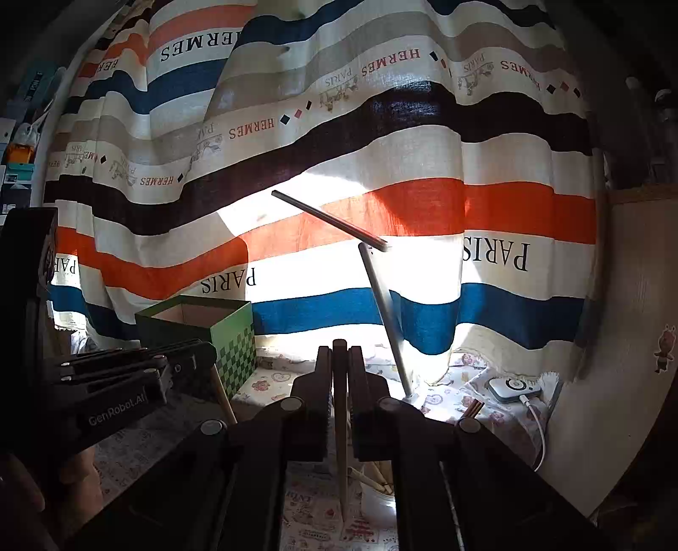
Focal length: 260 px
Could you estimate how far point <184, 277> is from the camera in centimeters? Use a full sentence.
The camera is separated from point <184, 277> by 40.8 cm.
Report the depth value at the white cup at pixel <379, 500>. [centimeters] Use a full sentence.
The white cup at pixel <379, 500> appears at a camera distance of 23.5 cm.
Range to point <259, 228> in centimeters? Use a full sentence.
The distance from the camera to point <259, 228> is 44.8 cm.
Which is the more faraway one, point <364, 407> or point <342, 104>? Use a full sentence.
From the camera's viewpoint, the farther of point <364, 407> and point <342, 104> is point <342, 104>.
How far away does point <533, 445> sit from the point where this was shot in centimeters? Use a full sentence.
Point <533, 445> is at a depth of 26.8 cm.
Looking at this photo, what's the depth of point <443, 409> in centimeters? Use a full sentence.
The photo places point <443, 409> at a depth of 34.4 cm.
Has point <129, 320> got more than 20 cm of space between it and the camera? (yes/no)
yes
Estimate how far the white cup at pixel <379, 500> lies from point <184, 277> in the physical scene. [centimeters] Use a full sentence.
The distance from point <184, 277> to the white cup at pixel <379, 500> is 46.2 cm.
